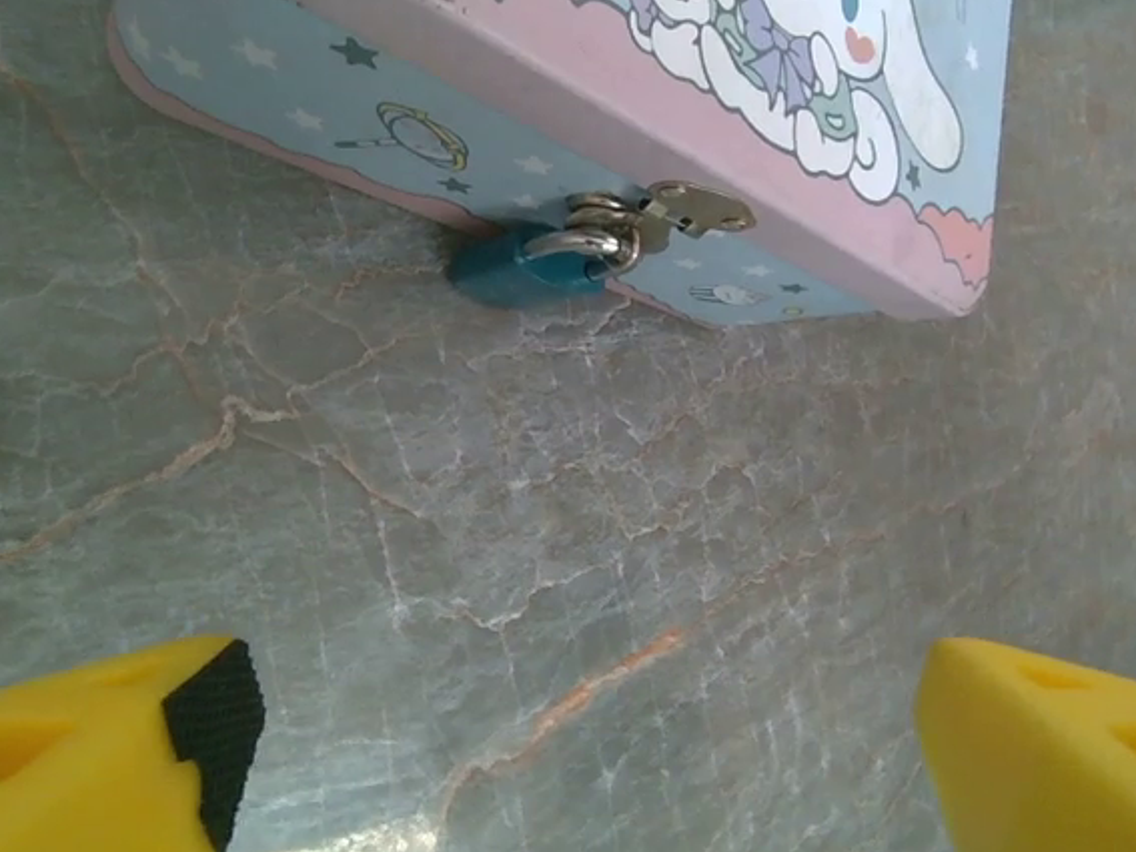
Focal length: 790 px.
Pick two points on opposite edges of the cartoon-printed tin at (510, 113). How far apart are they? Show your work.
Real size ≈ 17.9 cm
Edges: (167, 113), (1000, 113)
Size in the image = 1000 − 167 = 833 px
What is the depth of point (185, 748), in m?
0.077
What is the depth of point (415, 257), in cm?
17.0
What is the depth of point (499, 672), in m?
0.181
